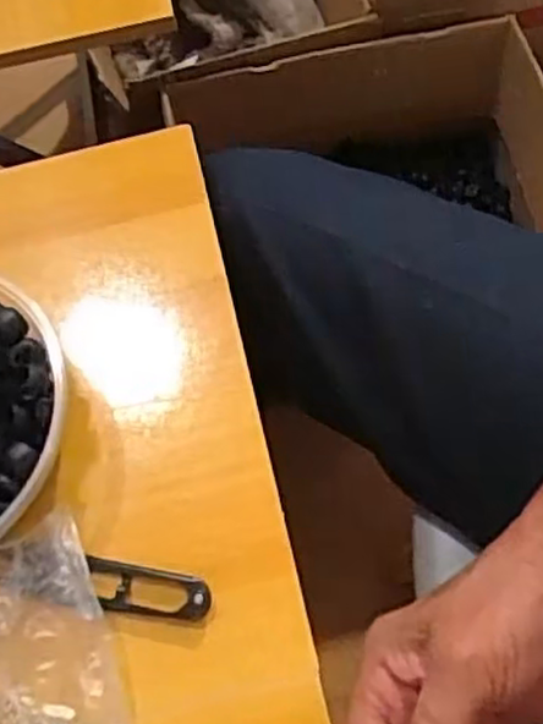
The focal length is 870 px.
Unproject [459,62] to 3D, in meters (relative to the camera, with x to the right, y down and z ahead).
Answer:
(0.194, -0.309, 0.857)

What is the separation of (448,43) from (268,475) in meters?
0.58

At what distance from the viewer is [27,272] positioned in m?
0.48

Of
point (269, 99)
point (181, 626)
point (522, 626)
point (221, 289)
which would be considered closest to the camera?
point (522, 626)

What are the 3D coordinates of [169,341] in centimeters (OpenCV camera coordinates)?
(-5.4, -1.3, 46.3)

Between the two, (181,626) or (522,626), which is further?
(181,626)

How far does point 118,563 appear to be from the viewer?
0.42m

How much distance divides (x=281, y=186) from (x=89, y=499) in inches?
8.29

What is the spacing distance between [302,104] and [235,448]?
0.55m

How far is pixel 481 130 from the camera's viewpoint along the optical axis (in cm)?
93.4

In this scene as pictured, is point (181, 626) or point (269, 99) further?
point (269, 99)

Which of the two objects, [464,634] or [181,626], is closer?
[464,634]

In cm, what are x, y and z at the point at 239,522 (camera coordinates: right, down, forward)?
(-1.5, 7.3, 42.5)

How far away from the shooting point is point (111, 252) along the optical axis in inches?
18.93

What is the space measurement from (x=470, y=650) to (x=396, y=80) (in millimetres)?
670

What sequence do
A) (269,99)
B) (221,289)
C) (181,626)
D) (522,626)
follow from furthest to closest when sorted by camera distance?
(269,99) → (221,289) → (181,626) → (522,626)

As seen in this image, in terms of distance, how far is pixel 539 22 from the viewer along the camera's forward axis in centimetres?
88.7

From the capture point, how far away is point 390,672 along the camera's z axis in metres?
0.37

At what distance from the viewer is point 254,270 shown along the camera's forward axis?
0.47 m

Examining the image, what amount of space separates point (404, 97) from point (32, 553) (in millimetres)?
650

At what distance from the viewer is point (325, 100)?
2.903 ft

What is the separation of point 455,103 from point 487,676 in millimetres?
704

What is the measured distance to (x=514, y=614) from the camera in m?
0.34
